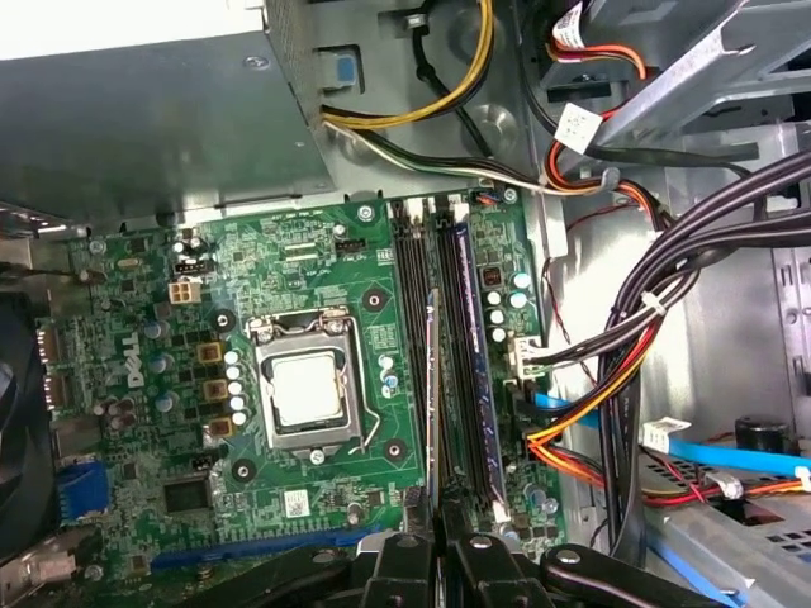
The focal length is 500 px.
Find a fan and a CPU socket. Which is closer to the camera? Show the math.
Fan: at (29, 503), depth ≈ 18.2 cm
CPU socket: at (308, 351), depth ≈ 24.3 cm
Comparison: 18.2 < 24.3
Closer: fan
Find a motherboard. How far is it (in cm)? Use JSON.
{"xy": [237, 393], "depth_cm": 24.1}
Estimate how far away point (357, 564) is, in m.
0.10
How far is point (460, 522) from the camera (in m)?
0.12
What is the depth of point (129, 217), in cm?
25.3
